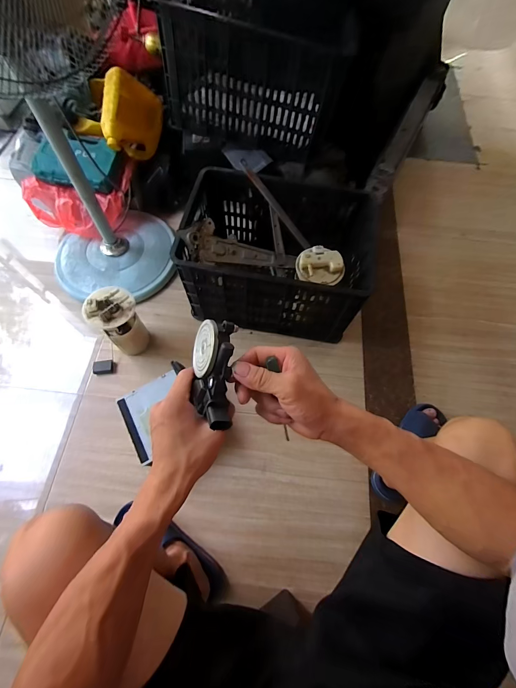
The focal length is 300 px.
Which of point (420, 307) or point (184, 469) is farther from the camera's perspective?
point (420, 307)

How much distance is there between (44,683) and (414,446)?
1.248 feet

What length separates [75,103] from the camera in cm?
96.1

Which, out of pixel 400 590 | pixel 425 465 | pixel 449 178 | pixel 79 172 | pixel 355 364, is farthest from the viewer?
pixel 449 178

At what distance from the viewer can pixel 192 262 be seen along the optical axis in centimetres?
71.3

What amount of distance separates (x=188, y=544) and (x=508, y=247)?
1461 millimetres

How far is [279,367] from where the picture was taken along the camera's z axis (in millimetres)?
329

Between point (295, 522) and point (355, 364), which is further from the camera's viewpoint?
point (355, 364)

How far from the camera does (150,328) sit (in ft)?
3.14

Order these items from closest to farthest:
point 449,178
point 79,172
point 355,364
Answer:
1. point 79,172
2. point 355,364
3. point 449,178

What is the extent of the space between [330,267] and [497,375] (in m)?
0.67

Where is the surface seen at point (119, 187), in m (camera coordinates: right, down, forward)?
(-0.432, -0.489, 0.948)

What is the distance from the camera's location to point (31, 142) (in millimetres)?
995

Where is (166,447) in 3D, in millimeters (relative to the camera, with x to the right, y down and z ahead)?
(-95, 108, 313)

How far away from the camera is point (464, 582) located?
0.34 meters

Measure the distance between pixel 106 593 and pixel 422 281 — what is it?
3.782ft

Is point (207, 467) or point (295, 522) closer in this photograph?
point (207, 467)

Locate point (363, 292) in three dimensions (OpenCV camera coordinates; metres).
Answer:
(0.256, -0.125, 0.728)

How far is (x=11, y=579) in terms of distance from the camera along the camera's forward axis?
305 mm

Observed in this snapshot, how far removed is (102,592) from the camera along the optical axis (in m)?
0.28

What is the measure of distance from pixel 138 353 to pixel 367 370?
2.270ft

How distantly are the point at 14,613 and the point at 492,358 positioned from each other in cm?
118.8

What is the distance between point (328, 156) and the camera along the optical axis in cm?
94.0
